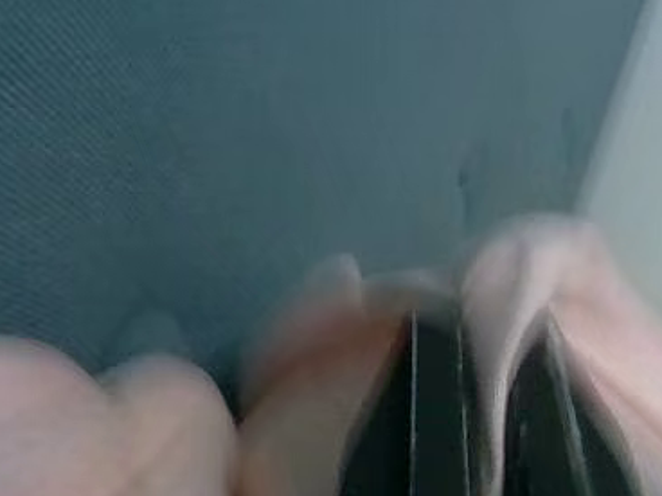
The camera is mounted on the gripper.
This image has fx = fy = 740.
| pixel (441, 318) camera range | 9.3 centimetres. |
| pixel (558, 451) depth (from camera) | 7.5 centimetres. |
| 3D distance between pixel (515, 448) and pixel (456, 466) | 0.7 centimetres. |
| distance camera to pixel (432, 460) | 7.6 centimetres. |
